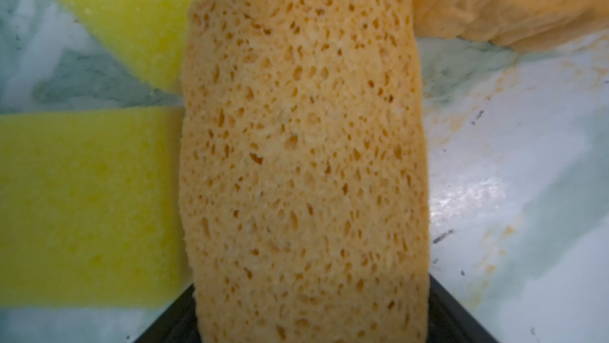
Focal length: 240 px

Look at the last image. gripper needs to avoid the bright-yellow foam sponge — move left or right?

right

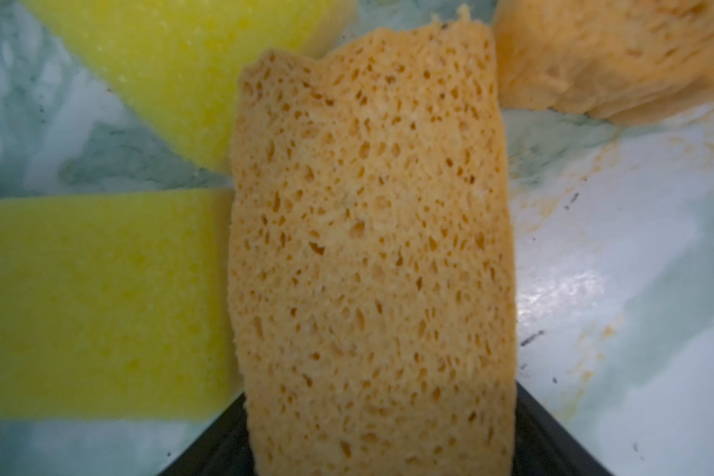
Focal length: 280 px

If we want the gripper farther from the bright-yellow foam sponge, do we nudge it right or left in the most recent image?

right

